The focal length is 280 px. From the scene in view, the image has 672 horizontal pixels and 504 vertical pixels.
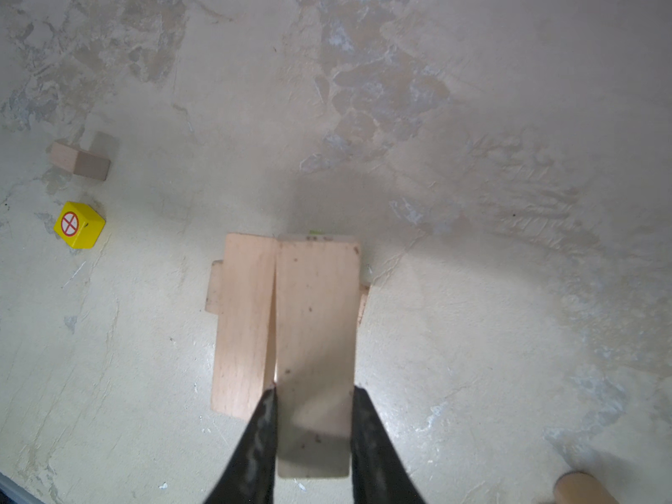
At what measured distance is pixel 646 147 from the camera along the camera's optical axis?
0.187 m

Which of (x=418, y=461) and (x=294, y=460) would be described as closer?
(x=294, y=460)

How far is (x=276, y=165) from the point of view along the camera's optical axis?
22.4 cm

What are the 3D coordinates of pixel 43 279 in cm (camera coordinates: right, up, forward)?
(-29.5, -2.6, 26.3)

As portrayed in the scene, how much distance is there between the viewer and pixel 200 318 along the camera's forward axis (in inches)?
9.30

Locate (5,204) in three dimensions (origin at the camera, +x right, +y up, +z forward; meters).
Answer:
(-0.349, 0.047, 0.271)

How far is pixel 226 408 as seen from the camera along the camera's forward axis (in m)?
0.123

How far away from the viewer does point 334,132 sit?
0.710 feet

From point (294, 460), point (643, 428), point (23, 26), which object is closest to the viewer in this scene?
point (294, 460)

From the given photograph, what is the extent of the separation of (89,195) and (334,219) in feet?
0.785

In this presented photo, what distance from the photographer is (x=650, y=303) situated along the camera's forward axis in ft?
0.618

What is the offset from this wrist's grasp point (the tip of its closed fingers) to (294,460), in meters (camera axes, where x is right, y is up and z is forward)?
(-0.005, -0.012, -0.005)

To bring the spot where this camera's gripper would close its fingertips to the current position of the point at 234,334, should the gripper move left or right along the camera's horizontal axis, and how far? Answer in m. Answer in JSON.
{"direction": "left", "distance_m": 0.036}

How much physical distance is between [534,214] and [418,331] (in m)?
0.105

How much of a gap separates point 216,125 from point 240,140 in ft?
0.085

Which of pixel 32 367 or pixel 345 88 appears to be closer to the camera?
pixel 345 88

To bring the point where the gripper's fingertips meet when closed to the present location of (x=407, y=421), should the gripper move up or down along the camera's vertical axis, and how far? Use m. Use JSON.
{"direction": "down", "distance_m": 0.065}

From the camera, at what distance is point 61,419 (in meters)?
0.261

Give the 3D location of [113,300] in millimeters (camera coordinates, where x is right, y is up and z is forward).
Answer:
(-208, -42, 250)

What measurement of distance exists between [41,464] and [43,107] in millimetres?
338

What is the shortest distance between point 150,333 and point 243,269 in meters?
0.188

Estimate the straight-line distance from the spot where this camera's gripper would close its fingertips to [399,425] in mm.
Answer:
146

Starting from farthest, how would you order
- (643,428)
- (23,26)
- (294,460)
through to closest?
(23,26)
(643,428)
(294,460)

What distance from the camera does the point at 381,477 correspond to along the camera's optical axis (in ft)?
0.207

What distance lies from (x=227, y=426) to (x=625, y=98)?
13.94 inches

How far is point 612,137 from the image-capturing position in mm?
190
